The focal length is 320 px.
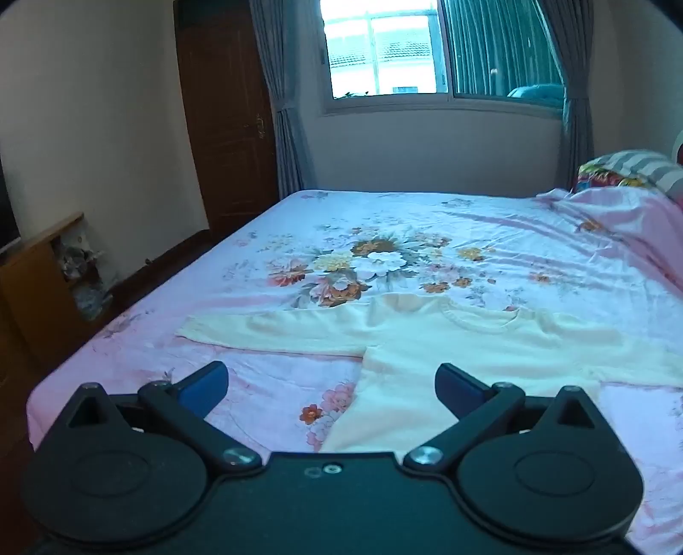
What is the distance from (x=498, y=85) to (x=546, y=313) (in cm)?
203.1

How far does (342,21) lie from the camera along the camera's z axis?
1.644 meters

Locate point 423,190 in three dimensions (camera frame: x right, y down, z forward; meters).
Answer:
(0.587, -0.644, 1.937)

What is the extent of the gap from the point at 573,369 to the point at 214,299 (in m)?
0.747

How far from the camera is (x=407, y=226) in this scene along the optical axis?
963 millimetres

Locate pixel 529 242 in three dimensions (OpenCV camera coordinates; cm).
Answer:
(56.1, -13.5, 77.8)

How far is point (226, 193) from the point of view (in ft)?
8.036

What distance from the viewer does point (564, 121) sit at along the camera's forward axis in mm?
1352

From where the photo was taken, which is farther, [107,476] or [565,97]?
[565,97]

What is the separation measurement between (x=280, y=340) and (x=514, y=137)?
6.216 ft

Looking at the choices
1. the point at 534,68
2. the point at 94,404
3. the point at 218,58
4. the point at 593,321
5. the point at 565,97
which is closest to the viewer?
the point at 94,404

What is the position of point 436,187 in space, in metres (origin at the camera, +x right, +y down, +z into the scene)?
(0.665, -0.659, 1.899)

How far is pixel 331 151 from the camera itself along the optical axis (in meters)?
2.038

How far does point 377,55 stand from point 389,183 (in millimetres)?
943

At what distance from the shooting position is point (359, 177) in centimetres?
205.1

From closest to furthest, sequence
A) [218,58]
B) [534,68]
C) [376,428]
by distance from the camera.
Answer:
[376,428]
[534,68]
[218,58]

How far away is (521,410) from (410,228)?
3.004 feet

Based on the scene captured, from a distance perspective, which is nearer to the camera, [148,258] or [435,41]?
[435,41]

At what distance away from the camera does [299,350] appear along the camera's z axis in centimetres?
54.0

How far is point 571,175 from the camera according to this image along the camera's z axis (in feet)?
4.663

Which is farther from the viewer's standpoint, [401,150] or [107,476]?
[401,150]

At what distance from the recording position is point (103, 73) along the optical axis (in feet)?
4.676

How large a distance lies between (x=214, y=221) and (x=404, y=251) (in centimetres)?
226.3
